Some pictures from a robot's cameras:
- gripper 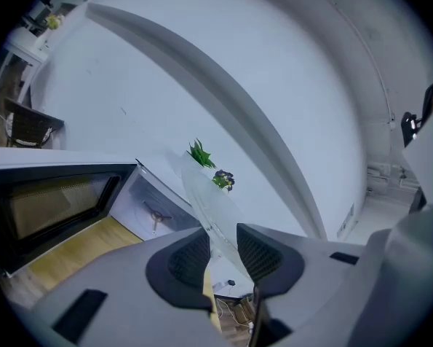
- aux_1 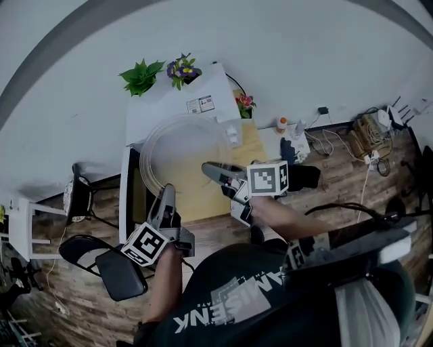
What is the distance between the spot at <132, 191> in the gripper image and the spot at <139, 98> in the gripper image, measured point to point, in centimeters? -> 52.7 centimeters
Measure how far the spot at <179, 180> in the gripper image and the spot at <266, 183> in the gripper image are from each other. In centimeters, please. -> That's roughly 57.3 centimeters.
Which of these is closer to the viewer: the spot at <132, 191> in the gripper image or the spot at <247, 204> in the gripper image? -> The spot at <132, 191> in the gripper image, it seems.
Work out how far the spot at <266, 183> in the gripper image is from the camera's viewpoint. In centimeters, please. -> It's about 71.6 centimeters away.
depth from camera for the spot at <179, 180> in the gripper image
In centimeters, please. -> The spot at <179, 180> in the gripper image sits about 42.4 centimeters away.
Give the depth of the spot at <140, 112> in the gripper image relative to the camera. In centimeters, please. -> Depth: 51.4 centimeters.
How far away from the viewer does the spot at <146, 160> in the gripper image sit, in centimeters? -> Depth: 32.3 centimeters.
